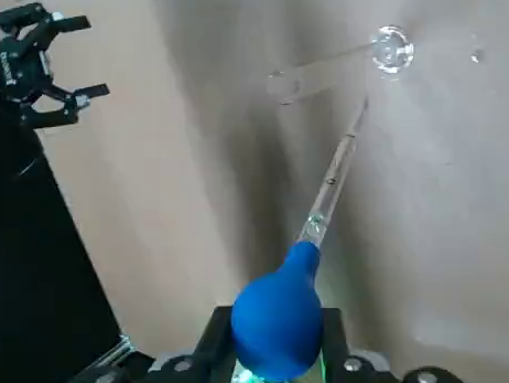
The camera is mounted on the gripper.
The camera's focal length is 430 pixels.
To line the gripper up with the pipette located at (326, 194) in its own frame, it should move 0.8 inches right and 1.4 inches up.
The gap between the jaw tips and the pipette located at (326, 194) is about 3.9 inches.
